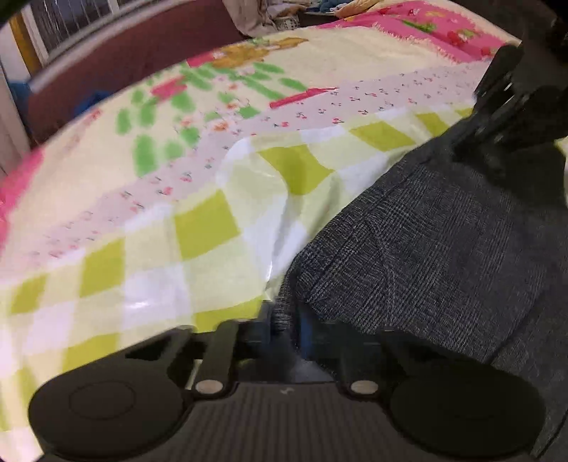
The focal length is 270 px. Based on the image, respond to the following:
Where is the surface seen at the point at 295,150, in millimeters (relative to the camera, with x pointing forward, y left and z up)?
(251, -9, 95)

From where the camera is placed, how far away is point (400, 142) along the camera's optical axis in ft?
0.785

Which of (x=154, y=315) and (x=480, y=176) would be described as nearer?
(x=154, y=315)

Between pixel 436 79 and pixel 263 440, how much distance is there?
1.784 feet

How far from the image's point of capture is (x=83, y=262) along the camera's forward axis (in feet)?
0.671

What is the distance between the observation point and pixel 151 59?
3.912ft

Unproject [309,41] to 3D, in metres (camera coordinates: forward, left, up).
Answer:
(0.545, -0.061, 0.540)

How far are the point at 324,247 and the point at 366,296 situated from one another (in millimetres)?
42

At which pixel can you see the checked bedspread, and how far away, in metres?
(142, 249), 0.208 metres

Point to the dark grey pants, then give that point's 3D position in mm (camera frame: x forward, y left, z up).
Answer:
[426, 249], at (163, -96, -2)

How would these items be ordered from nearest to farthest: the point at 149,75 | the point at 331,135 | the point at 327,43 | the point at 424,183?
the point at 424,183 < the point at 331,135 < the point at 327,43 < the point at 149,75

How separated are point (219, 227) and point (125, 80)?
67.10 inches

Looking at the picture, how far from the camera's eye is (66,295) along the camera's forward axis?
0.176 meters

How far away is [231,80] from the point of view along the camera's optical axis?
42.0cm

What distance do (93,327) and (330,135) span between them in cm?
27.7

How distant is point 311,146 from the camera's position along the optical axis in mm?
252

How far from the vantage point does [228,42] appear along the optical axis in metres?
1.319

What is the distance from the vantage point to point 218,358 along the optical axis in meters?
0.074

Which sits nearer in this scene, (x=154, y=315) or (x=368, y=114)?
(x=154, y=315)
